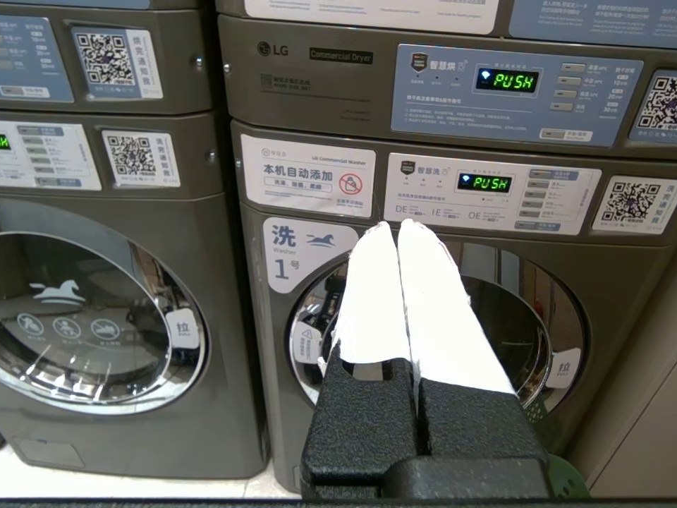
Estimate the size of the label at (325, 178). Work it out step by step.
Real span ≈ 18.9 cm
Edges: (243, 168), (372, 184)
Span in the image = √((372 - 243)² + (184 - 168)²) = 130 px
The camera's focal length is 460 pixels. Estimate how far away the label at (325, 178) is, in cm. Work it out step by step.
Depth = focal length × real span / span in the image = 460 × 18.9 / 130 = 66.9 cm
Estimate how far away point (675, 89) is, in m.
0.541
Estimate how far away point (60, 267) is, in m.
0.816
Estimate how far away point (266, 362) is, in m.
0.926
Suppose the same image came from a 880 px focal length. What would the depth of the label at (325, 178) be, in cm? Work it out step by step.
Depth = focal length × real span / span in the image = 880 × 18.9 / 130 = 127.9 cm
